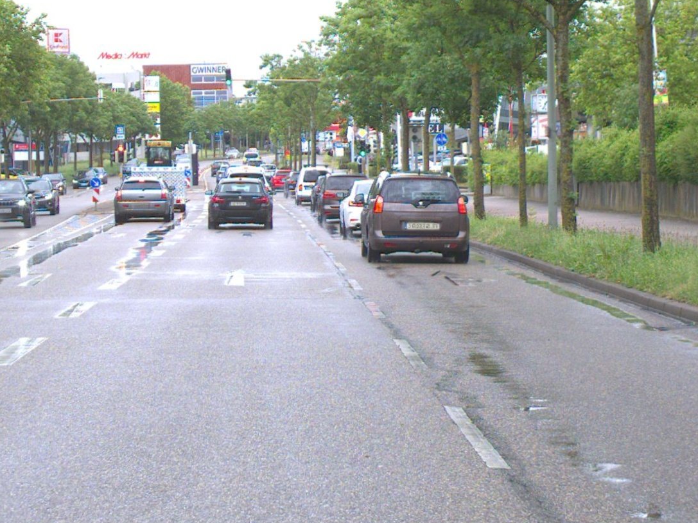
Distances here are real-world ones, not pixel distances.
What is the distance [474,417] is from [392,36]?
2246 inches

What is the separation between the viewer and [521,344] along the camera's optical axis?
19.9 m

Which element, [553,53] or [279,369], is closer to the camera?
[279,369]

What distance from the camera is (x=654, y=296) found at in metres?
26.9

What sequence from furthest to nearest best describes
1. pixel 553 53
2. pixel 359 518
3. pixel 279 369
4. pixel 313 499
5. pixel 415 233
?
pixel 553 53 > pixel 415 233 > pixel 279 369 > pixel 313 499 > pixel 359 518

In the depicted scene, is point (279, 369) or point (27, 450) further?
point (279, 369)

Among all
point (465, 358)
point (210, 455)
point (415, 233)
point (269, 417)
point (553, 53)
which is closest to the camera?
point (210, 455)

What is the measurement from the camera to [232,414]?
1413 centimetres

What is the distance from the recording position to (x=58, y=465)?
38.1 feet

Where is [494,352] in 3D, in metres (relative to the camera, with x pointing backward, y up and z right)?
(-19.35, -0.79, 1.27)

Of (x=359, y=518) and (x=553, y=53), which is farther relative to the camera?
(x=553, y=53)

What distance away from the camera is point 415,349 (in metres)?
19.3

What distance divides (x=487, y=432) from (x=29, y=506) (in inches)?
153

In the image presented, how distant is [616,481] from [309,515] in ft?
7.02

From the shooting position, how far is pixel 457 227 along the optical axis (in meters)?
38.0

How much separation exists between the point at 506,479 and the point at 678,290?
15233 millimetres

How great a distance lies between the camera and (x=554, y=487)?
11.1 metres

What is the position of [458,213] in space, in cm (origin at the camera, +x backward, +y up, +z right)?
(-3813, 83, 189)

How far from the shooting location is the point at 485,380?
16.8m

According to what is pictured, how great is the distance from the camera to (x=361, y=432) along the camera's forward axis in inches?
521

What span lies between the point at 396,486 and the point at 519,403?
4.28 m

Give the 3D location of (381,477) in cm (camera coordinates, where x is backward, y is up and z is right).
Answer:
(-1130, -109, 17)

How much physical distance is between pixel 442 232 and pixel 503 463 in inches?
1035
